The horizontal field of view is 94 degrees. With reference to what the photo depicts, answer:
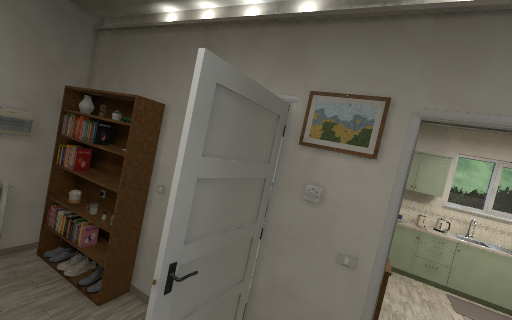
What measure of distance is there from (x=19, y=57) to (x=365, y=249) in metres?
3.455

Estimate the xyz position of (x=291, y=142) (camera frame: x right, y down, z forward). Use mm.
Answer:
(255, -126, 1710)

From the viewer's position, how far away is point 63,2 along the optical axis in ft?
8.232

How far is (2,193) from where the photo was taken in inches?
91.59

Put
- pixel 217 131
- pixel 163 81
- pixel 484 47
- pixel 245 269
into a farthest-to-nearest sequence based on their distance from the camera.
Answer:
pixel 163 81, pixel 245 269, pixel 484 47, pixel 217 131

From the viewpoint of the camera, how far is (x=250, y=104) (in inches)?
53.73

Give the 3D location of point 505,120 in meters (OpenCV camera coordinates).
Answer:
(1.269, -0.201, 1.209)

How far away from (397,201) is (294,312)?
1017 mm

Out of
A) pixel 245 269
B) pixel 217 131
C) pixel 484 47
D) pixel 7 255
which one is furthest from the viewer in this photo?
pixel 7 255

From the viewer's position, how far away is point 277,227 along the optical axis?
1.726 m

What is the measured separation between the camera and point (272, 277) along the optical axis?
1725 mm

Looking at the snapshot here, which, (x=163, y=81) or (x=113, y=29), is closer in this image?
(x=163, y=81)

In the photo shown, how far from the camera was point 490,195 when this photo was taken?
4.222 metres

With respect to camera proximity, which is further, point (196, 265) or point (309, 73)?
point (309, 73)

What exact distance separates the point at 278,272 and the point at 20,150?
9.359 ft

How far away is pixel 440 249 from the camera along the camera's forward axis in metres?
3.955

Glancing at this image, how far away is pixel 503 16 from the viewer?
1.231 m

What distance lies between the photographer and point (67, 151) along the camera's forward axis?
251.8cm

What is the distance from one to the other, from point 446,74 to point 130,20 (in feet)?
9.644

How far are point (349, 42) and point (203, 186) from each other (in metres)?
1.318

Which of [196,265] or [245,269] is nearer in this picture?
[196,265]

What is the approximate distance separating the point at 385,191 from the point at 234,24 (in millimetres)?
1721

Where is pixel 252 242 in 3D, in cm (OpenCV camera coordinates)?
(-2.5, 59.3, 170.7)
